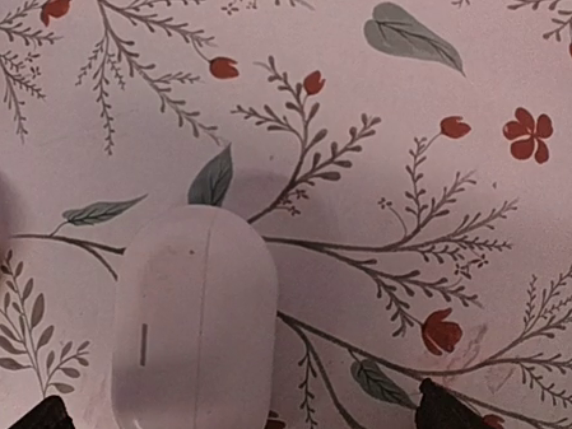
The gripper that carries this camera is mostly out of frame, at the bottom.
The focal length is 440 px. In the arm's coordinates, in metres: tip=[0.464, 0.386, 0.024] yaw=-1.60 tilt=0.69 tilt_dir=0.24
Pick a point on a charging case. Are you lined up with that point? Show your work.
Charging case: at (195, 341)
Going straight down, the gripper lands at: (244, 421)
Gap right in the image ≈ -0.009 m
Gap up in the image ≈ 0.020 m
Image right, in the arm's axes = (cos(yaw), sin(yaw)) = (cos(-1.60), sin(-1.60)) = (-0.029, -1.000)
Image up, in the arm's axes = (-sin(yaw), cos(yaw)) = (1.000, -0.029)
Move = gap right · image right + gap up · image up = -0.009 · (-0.029, -1.000) + 0.020 · (1.000, -0.029) = (0.020, 0.008) m
Target = tip + move = (0.464, 0.386) + (0.020, 0.008) = (0.484, 0.394) m
Length of the move = √(0.020² + 0.008²) = 0.022 m
Lined up (within 0.02 m)? 0.022 ≥ 0.02, so no
